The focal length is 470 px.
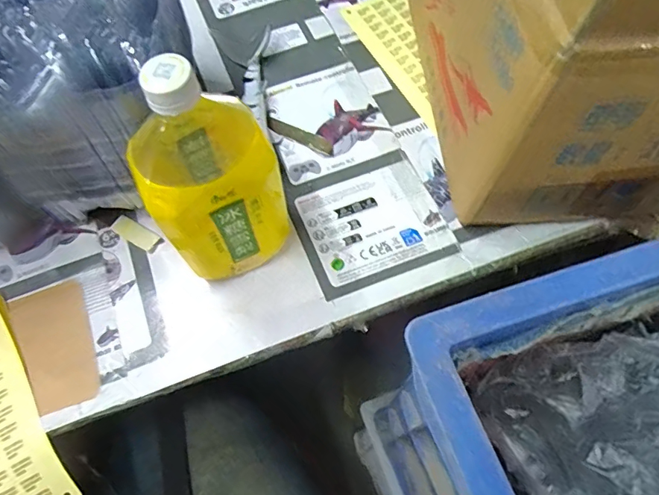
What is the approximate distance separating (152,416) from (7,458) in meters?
0.15

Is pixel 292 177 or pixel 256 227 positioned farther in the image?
pixel 292 177

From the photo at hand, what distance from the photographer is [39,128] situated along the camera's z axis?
0.998ft

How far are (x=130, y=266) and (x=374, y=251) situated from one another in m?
0.22

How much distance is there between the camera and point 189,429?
19.00 inches

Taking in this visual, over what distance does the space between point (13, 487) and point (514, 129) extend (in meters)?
0.46

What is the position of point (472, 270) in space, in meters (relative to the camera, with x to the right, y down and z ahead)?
(0.123, 0.021, 0.425)

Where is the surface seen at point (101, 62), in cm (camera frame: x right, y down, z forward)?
(-16.2, -13.1, 32.3)

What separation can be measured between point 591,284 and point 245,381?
0.39m

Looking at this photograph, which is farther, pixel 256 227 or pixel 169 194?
pixel 256 227

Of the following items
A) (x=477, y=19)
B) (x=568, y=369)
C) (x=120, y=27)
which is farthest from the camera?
(x=568, y=369)

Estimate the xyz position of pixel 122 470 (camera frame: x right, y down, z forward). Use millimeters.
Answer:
(-218, 235, 474)

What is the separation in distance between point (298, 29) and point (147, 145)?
12.00 inches

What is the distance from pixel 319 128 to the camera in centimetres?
49.1

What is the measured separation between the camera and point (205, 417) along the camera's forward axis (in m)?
0.49

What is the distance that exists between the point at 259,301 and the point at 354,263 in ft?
0.30

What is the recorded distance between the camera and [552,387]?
40.9 centimetres

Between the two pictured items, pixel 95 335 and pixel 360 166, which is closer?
pixel 95 335

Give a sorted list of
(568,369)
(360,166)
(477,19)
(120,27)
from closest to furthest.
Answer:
(120,27) → (477,19) → (568,369) → (360,166)

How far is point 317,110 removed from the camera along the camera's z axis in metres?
0.50

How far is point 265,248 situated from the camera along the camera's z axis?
1.298 feet

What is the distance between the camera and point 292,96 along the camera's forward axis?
50.4cm

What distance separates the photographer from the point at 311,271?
41.5cm
